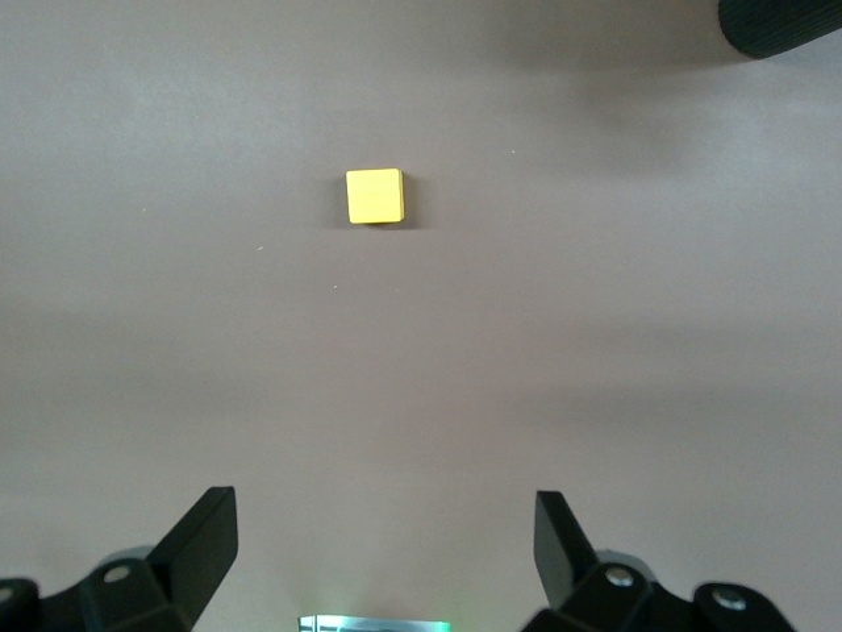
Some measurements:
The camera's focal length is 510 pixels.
Which side of the photo is the black ribbed cylinder located at <761, 26> on, right or left?
right

The black ribbed cylinder located at <761, 26> is not as close as the yellow block located at <375, 190> to which side edge of the photo, right or left?
left

If your eyes travel down the frame, which of the yellow block located at <375, 190> or the black ribbed cylinder located at <761, 26> is the final one they meet?
the yellow block

